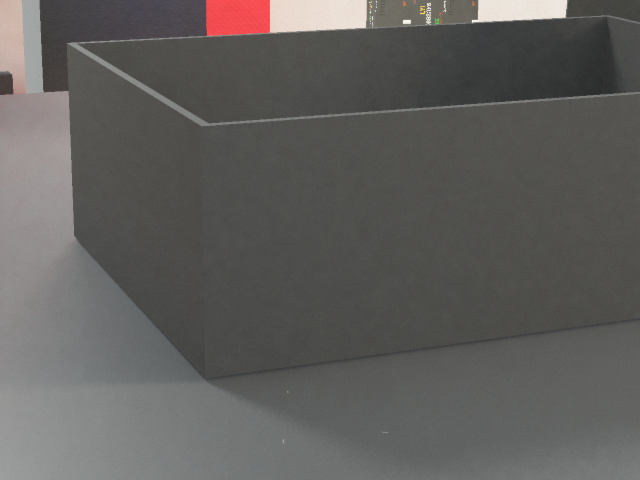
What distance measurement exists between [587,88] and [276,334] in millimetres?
419

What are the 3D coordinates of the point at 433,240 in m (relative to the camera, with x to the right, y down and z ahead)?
(0.055, 0.000, 0.731)

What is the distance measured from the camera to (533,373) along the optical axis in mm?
717

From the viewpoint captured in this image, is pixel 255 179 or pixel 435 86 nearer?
pixel 255 179

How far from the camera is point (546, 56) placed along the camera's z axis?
3.361 ft

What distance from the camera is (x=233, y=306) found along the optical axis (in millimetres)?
699

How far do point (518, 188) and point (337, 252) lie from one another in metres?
0.099

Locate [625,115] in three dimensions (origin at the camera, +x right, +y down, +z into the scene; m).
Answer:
(0.153, -0.062, 0.755)

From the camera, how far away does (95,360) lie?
0.730 m

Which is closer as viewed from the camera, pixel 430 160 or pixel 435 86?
pixel 430 160

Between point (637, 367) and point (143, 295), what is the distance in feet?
0.843

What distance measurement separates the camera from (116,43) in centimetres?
90.8

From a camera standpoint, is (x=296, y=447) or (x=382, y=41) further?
(x=382, y=41)

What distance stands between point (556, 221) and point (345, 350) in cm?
12.6

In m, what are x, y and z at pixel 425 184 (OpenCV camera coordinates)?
(0.051, -0.027, 0.721)

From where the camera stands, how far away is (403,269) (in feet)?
2.392

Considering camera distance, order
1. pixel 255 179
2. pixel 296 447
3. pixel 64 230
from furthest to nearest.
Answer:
pixel 64 230, pixel 255 179, pixel 296 447

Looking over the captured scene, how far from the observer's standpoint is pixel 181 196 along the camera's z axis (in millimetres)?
710

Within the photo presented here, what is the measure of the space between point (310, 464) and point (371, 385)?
0.092m

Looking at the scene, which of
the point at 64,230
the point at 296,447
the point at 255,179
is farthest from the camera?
the point at 64,230

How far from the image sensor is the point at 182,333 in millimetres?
732

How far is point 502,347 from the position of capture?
0.752 metres

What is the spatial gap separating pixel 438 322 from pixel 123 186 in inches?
7.47
